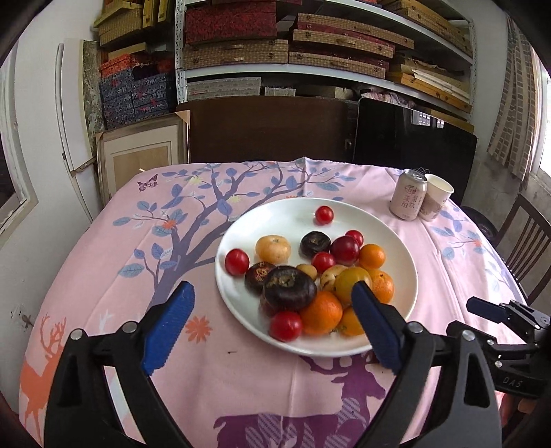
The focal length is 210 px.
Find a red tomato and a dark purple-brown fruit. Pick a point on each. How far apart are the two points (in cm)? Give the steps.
Red tomato: at (286, 325), depth: about 16.2 cm
Dark purple-brown fruit: at (289, 289), depth: about 17.1 cm
Offset across the image: about 3.0 cm
Depth offset = 17.1 - 16.2 = 0.9 cm
Distance = sqrt(offset across the image^2 + depth offset^2) = sqrt(3.0^2 + 0.9^2) = 3.1 cm
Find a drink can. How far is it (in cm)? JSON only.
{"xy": [408, 196], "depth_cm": 33.8}
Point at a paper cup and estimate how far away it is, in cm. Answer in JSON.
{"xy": [439, 190], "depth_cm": 31.2}
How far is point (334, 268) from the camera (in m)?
0.225
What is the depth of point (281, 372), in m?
0.169
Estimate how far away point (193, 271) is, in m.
0.264
